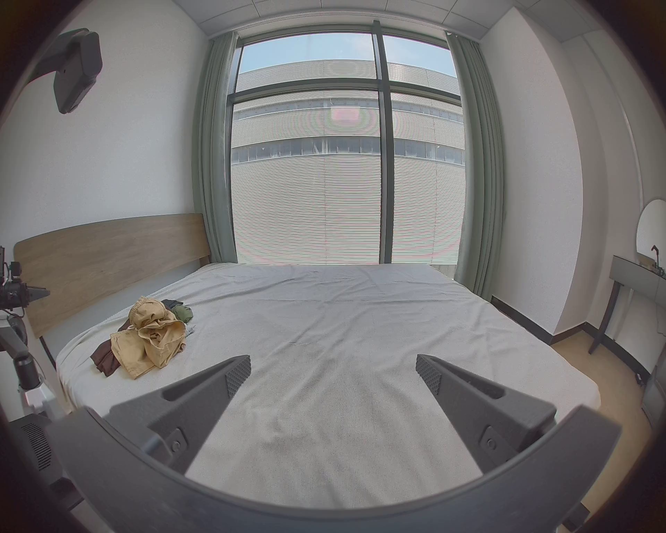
Prompt: Which is closest to the camera between pixel (x=388, y=355) and pixel (x=296, y=265)?
Response: pixel (x=388, y=355)

Prompt: Depth reading at pixel (x=445, y=293)? Report lengths in inches. Digits only.
Response: 33.5

Prompt: Find which of pixel (x=397, y=289) and pixel (x=292, y=185) lies farther from the camera.
Response: pixel (x=292, y=185)

Prompt: Depth of pixel (x=329, y=289) from the viewer? Report lengths in inches. Digits only.
Response: 37.5

